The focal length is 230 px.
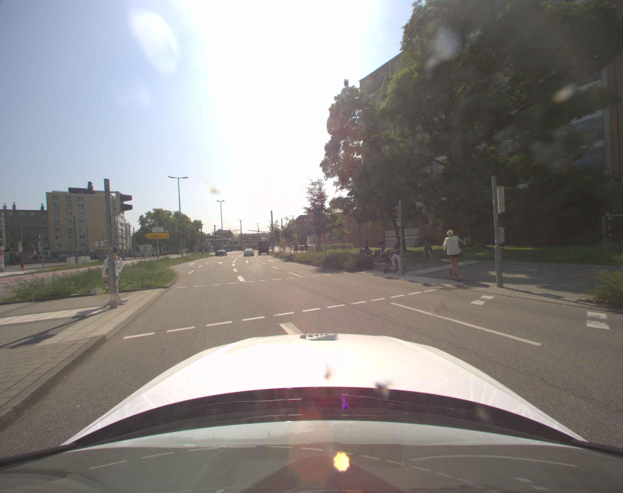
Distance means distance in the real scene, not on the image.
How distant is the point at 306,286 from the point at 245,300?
9.46ft

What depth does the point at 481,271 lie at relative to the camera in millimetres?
10157

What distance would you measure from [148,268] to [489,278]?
71.0 ft

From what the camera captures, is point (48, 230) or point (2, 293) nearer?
point (2, 293)

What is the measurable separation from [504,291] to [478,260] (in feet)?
25.6

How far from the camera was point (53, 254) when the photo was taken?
78.6m

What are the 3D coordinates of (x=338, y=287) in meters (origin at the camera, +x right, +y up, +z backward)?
(0.86, -1.57, -8.72)

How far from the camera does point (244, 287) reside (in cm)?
949

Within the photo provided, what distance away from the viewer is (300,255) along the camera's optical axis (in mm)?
23610

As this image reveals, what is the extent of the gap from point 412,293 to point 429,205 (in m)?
11.5

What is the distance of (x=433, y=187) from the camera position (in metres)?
15.4

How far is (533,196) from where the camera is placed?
13599 mm

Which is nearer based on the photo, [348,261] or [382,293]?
[382,293]

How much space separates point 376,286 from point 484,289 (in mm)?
3331

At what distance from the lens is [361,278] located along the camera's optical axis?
10.9 metres

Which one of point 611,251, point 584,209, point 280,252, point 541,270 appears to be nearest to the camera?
point 541,270

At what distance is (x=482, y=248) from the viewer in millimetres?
18275

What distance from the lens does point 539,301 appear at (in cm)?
576

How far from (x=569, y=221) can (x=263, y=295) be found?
2221 centimetres

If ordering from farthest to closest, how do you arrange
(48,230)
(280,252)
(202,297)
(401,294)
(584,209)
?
(48,230) → (280,252) → (584,209) → (202,297) → (401,294)

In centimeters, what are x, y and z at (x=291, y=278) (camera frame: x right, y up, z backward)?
(-120, -167, -1169)

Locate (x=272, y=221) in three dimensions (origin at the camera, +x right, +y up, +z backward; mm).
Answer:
(-11314, 6083, -60345)

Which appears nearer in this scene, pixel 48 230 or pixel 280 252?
pixel 280 252
